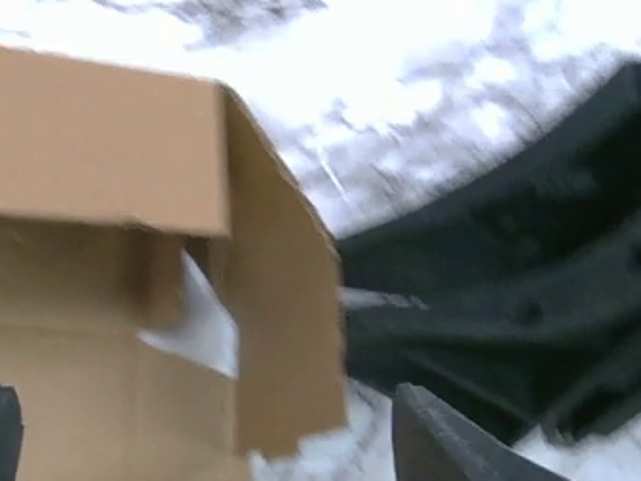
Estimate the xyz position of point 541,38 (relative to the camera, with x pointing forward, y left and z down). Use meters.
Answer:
(0.409, -0.103, -0.095)

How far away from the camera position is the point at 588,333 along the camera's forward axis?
212mm

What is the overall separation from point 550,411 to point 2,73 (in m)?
0.175

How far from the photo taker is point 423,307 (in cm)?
24.0

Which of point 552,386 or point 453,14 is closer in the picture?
point 552,386

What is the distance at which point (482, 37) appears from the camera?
395 millimetres

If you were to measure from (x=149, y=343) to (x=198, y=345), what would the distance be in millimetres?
19

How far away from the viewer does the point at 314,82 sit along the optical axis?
351mm

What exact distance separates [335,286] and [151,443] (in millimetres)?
104

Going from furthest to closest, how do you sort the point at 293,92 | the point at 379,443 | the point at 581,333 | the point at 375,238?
the point at 293,92 → the point at 379,443 → the point at 375,238 → the point at 581,333

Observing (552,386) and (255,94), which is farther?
(255,94)

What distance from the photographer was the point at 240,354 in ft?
0.973

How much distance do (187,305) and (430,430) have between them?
7.60 inches

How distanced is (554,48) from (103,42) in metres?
0.217

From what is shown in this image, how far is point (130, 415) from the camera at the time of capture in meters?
0.284

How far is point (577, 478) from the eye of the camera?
13.97 inches

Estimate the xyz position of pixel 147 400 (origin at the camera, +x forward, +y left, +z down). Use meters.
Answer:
(0.288, 0.062, 0.057)

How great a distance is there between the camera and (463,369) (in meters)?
0.249

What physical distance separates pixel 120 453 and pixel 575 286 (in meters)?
0.162

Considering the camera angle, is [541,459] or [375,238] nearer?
[375,238]

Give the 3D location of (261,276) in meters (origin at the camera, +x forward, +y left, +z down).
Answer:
(0.267, 0.020, 0.012)

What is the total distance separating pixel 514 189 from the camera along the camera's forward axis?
0.244 metres

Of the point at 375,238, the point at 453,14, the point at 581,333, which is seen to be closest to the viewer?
the point at 581,333
